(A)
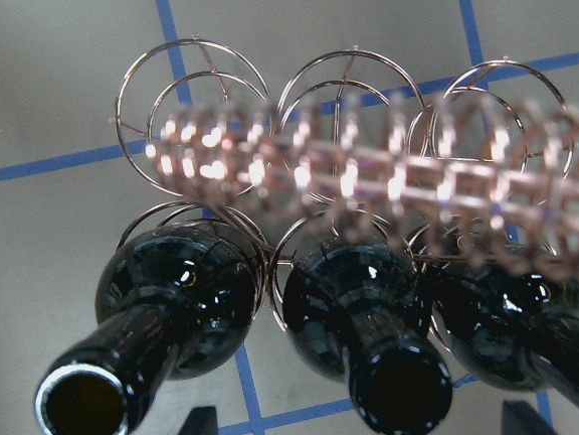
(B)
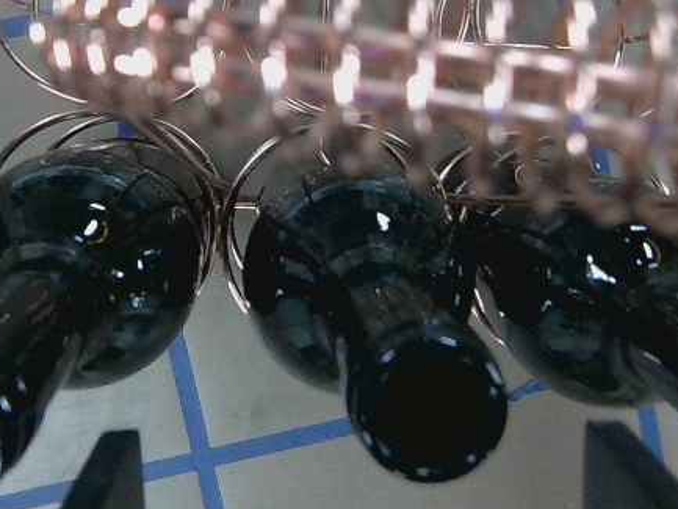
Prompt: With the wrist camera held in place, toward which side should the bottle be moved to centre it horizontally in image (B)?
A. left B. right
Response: B

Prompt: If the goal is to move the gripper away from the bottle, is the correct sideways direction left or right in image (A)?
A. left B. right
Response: B

